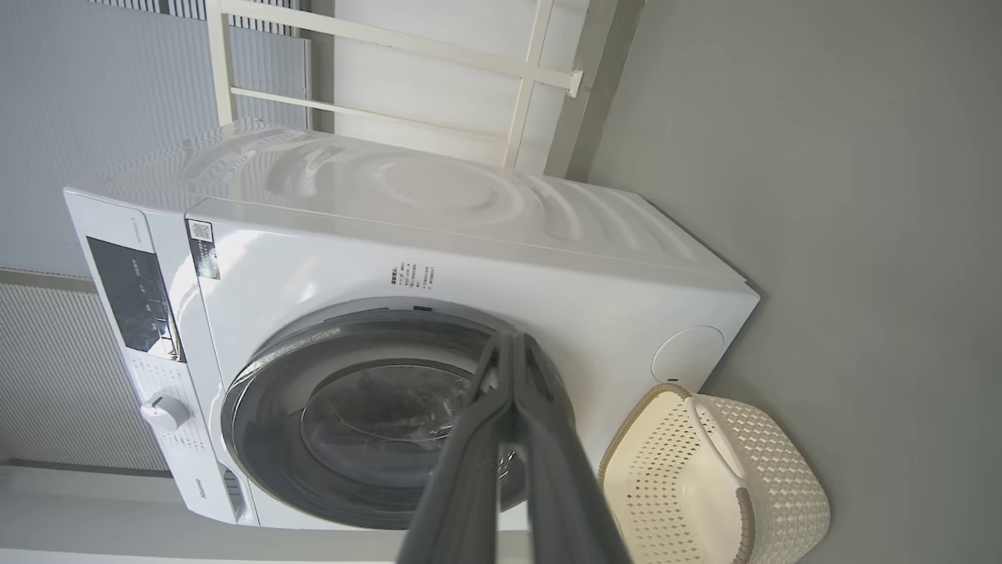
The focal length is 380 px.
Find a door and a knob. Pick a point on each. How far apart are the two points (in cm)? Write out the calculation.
Door: at (267, 438), depth ~ 48.7 cm
Knob: at (163, 411), depth ~ 47.3 cm
Gap in the image plane ~ 13.3 cm
Depth gap = 48.7 - 47.3 = 1.4 cm
Straight-line distance = sqrt(gap in the image plane**2 + depth gap**2) = sqrt(13.3**2 + 1.4**2) = 13.4 cm
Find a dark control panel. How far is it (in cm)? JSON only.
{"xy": [129, 294], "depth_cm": 40.2}
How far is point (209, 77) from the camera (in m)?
0.99
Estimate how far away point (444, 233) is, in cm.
44.0
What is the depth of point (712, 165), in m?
0.63
